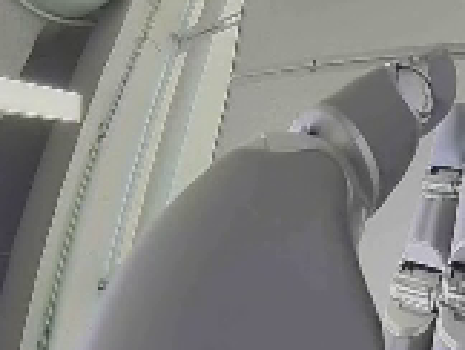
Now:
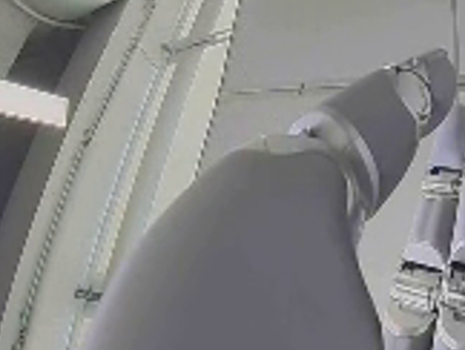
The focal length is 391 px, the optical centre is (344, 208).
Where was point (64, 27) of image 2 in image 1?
[73, 24]
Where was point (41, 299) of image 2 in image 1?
[64, 295]
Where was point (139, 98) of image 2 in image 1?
[152, 89]
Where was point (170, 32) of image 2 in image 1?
[179, 21]
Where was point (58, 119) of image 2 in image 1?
[73, 114]
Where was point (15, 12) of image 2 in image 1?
[24, 13]
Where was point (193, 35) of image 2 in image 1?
[202, 22]
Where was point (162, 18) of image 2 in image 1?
[170, 7]
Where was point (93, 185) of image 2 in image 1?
[110, 178]
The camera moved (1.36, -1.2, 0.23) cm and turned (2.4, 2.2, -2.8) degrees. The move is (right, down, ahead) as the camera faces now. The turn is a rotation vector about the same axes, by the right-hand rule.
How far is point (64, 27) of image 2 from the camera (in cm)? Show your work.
Match in image 1: (73, 24)
Lens distortion: too large to triangulate
Depth: about 163.0 cm
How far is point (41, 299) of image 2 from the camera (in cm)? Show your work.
Match in image 1: (64, 295)
Lens distortion: too large to triangulate
Depth: about 134.4 cm
